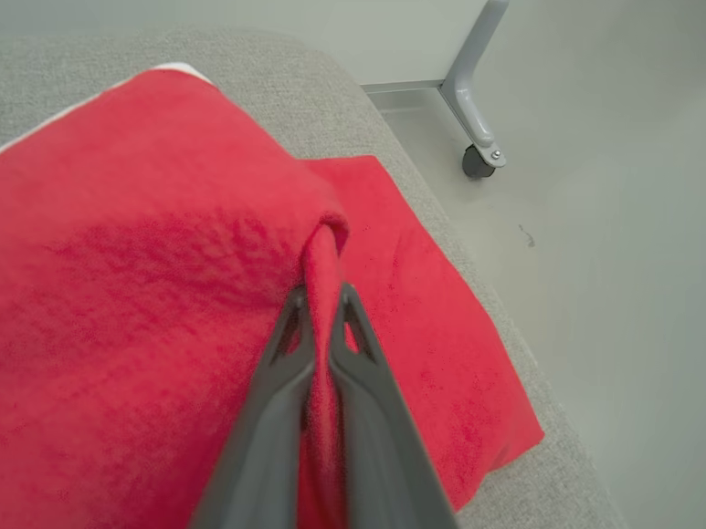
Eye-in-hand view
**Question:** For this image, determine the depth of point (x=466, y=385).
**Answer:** 8.1 in

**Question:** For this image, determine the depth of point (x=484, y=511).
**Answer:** 8.0 in

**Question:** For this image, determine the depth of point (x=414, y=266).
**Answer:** 9.1 in

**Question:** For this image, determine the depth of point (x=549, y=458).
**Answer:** 9.1 in

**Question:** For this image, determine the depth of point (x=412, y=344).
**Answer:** 8.0 in

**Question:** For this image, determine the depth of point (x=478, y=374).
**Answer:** 8.4 in

